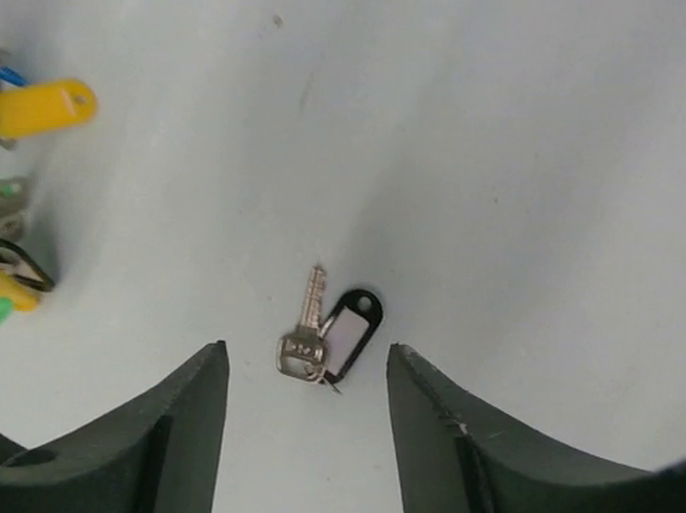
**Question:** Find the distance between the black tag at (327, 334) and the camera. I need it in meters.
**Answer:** The camera is 0.265 m from the black tag at (327, 334).

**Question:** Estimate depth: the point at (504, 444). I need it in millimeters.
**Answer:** The point at (504, 444) sits about 80 mm away.

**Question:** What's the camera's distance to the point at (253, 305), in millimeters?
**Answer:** It's roughly 270 mm from the lens.

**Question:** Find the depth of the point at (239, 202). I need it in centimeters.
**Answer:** It's 27.0 cm away.

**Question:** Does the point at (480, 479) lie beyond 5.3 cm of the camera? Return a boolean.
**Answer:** True

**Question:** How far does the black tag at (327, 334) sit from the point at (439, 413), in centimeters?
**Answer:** About 17.4 cm apart.

